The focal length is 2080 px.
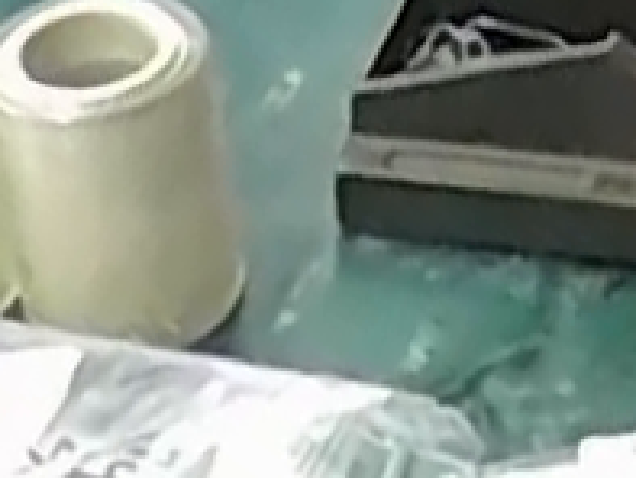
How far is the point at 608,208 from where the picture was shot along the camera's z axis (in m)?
0.450

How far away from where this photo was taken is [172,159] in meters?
0.426

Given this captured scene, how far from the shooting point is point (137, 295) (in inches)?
17.49

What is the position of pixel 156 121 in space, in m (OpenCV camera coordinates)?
(-0.032, -0.024, 0.419)

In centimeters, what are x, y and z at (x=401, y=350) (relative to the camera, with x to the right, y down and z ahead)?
(1.8, 2.4, 44.8)

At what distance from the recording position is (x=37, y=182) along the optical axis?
16.72 inches

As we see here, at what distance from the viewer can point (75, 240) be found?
0.434m

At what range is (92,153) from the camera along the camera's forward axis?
1.371 ft

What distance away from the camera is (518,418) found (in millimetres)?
427

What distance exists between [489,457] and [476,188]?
0.071m

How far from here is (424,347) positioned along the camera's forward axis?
0.448m

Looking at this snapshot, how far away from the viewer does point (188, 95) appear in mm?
423

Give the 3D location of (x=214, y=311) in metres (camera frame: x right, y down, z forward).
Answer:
(-0.022, 0.016, 0.456)
